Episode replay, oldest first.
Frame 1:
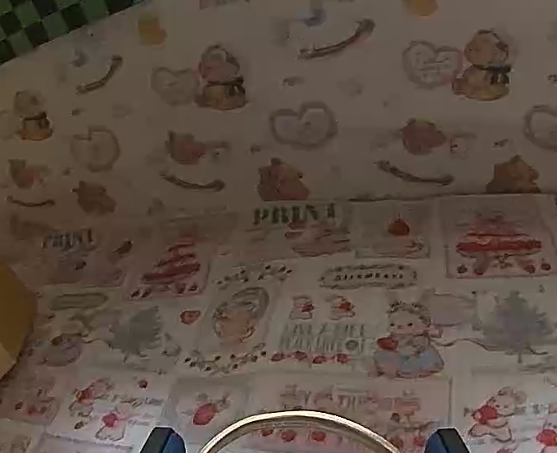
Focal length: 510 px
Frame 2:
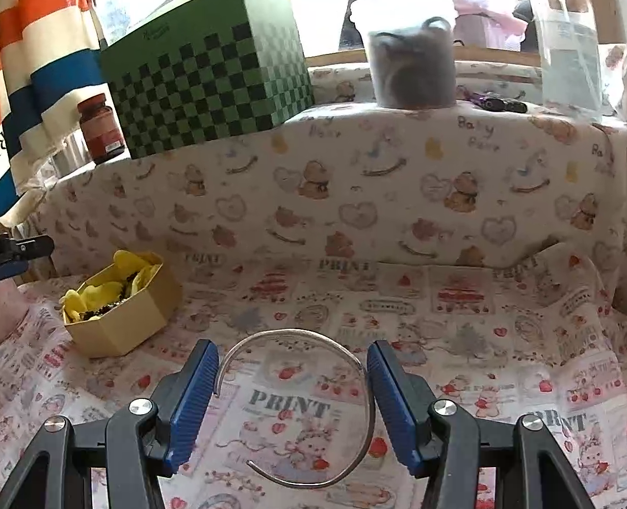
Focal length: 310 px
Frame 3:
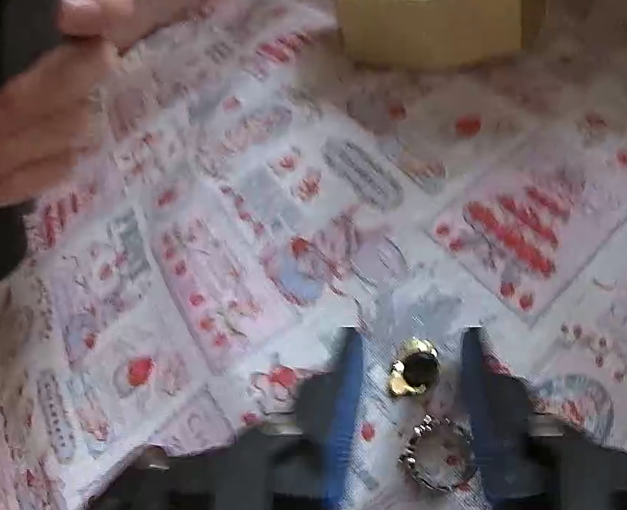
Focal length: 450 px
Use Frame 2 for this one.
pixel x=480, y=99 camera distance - 228 millimeters
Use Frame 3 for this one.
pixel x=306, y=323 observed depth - 147 millimeters
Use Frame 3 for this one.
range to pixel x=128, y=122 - 265 millimeters
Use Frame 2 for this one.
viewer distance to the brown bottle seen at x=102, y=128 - 344 millimeters
